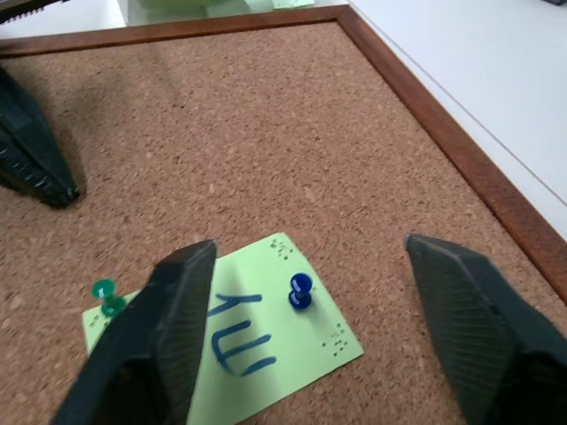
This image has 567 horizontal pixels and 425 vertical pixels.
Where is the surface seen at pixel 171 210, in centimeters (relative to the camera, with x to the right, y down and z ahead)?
(-4.4, -0.2, 13.9)

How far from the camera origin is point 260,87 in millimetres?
189

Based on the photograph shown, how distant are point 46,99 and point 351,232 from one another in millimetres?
168

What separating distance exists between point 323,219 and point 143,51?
0.512 feet

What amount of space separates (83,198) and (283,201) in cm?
8.2

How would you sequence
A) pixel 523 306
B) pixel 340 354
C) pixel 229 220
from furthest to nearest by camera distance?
pixel 229 220 → pixel 340 354 → pixel 523 306

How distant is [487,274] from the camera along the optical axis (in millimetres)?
76

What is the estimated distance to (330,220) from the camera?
5.48 inches

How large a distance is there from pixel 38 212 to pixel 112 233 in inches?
1.28

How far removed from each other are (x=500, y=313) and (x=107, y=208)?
13.4 cm

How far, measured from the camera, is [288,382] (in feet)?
0.341

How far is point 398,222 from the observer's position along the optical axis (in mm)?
140

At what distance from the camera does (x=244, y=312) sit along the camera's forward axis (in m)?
0.116

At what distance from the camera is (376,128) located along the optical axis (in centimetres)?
17.3

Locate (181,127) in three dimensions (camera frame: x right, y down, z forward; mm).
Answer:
(-48, -42, 168)

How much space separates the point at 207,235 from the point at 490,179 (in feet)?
0.411

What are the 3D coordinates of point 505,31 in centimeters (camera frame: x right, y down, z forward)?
(16.0, -13.1, 24.5)

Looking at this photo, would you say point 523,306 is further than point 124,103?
No

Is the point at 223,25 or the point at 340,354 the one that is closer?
the point at 340,354

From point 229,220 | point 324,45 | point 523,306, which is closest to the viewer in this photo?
point 523,306

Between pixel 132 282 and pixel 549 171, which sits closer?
pixel 132 282

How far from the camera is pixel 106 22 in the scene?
24.2 centimetres

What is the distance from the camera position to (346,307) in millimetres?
118
